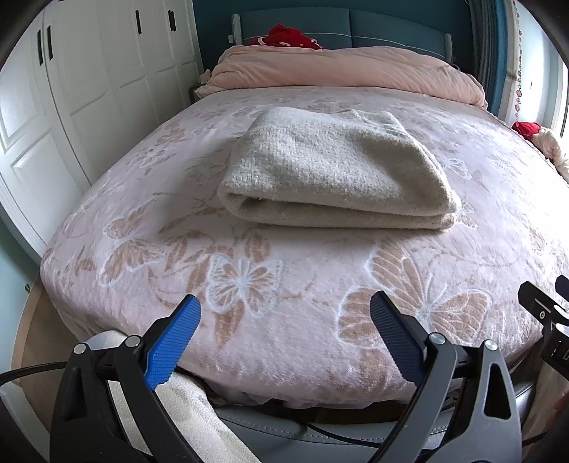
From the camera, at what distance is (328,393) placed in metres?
0.13

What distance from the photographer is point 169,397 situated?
11.8cm

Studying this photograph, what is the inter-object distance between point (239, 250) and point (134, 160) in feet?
1.27

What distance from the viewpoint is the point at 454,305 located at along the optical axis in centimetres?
13.3

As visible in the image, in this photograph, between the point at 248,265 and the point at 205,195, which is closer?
the point at 248,265

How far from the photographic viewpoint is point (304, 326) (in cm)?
14.6

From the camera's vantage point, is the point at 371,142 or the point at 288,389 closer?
the point at 288,389

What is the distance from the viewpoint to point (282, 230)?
0.664ft

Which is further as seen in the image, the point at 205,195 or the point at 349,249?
the point at 205,195

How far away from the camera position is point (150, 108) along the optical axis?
1.14 meters

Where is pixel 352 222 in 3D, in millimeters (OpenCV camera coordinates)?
(62, -10, 190)

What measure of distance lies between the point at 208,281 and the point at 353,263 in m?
0.12

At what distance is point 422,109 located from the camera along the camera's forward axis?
56.1 centimetres

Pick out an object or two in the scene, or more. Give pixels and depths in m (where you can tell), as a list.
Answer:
- cream knitted garment [331, 171]: 0.176 m
- rolled pink duvet [341, 71]: 0.788 m
- pink butterfly-pattern bedspread [285, 285]: 0.166 m
- cream cloth [199, 420]

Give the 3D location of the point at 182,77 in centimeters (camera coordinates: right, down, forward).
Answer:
(-86.2, -132.6, 136.8)

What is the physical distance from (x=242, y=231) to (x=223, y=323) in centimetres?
8.9

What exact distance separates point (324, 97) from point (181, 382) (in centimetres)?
77.5

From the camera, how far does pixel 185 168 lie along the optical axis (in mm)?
312
